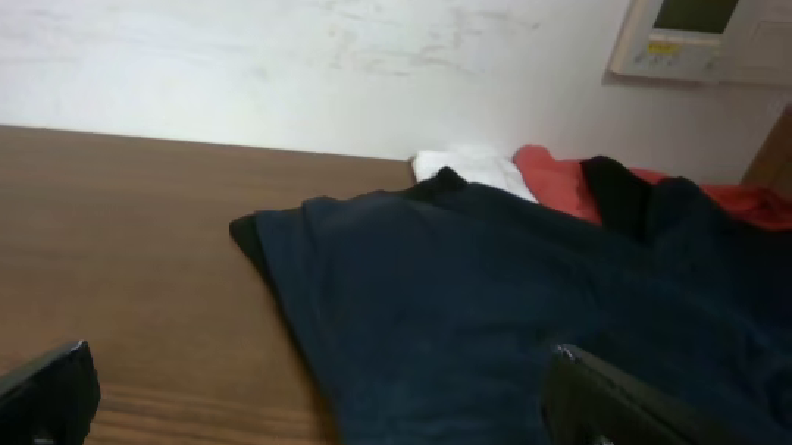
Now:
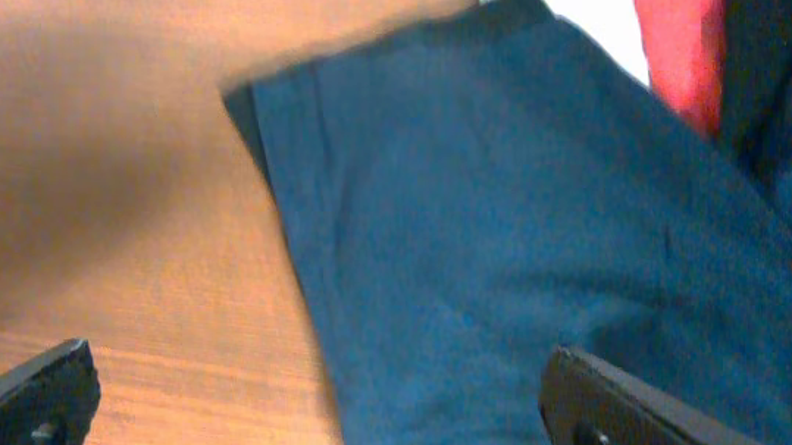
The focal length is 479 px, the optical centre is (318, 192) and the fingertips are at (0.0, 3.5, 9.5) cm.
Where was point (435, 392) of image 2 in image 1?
[427, 406]
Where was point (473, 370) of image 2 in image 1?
[457, 390]
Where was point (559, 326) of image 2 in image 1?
[524, 355]
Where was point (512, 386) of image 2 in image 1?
[494, 398]
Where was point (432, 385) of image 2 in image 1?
[423, 401]
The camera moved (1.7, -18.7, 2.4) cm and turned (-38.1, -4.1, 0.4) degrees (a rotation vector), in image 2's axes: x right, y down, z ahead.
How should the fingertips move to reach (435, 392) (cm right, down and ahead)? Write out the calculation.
Match in image 1: (427, 406)
Lens distortion: small
Without the rotation = (427, 406) rotated by (38.1, 4.1, -0.4) degrees = (458, 72)
Disparity in y = 72 - 392 = -320 px
Pixels from centre = 72 - 192 = -120 px
Depth = (focal length * move down - pixels from centre * move ahead) / disparity = (479 * (-18.7) - (-120) * 2.4) / (-320) = (-8957.3 - (-288)) / (-320) = -8669.3 / (-320) = 27.1 cm
Right of the camera ~ 6.7 cm
Down from the camera ~ 11.5 cm
Offset = (right, down, depth) - fingertips = (6.7, 11.5, 27.1) - (0.0, 3.5, 9.5) = (6.7, 8.0, 17.6) cm
Between the fingers? no
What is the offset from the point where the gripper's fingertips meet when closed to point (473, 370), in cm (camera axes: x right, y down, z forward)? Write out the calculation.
Match in image 1: (457, 390)
Lens distortion: small
Without the rotation = (457, 390) rotated by (38.1, 4.1, -0.4) degrees = (490, 57)
Disparity in y = 57 - 370 = -313 px
Pixels from centre = 57 - 192 = -135 px
Depth = (focal length * move down - pixels from centre * move ahead) / disparity = (479 * (-18.7) - (-135) * 2.4) / (-313) = (-8957.3 - (-324)) / (-313) = -8633.3 / (-313) = 27.6 cm
Right of the camera ~ 9.0 cm
Down from the camera ~ 10.4 cm
Offset = (right, down, depth) - fingertips = (9.0, 10.4, 27.6) - (0.0, 3.5, 9.5) = (9.0, 6.9, 18.1) cm
Between the fingers? no
